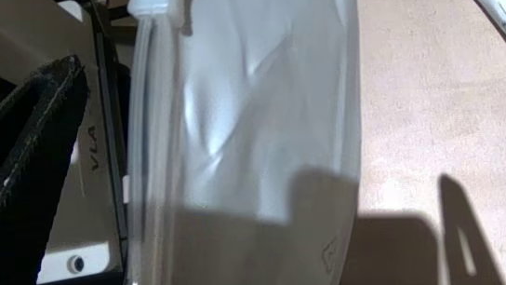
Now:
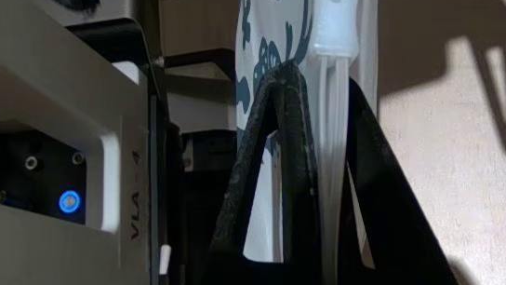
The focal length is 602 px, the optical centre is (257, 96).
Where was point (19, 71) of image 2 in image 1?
out of view
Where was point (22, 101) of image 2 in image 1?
out of view
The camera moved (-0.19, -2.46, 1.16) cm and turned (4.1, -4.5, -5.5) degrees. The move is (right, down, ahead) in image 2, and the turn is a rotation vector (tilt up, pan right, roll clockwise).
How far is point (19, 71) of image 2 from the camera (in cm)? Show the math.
Match in image 1: out of view, so can't triangulate
Depth by eye ≈ 27.9 cm
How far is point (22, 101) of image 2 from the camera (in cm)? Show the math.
Match in image 1: out of view, so can't triangulate
Depth by eye ≈ 30.5 cm
